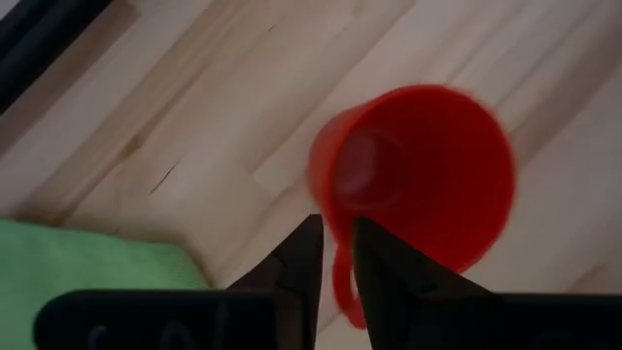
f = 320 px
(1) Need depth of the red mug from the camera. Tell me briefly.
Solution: Maybe 202 millimeters.
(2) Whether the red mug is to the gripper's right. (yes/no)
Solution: yes
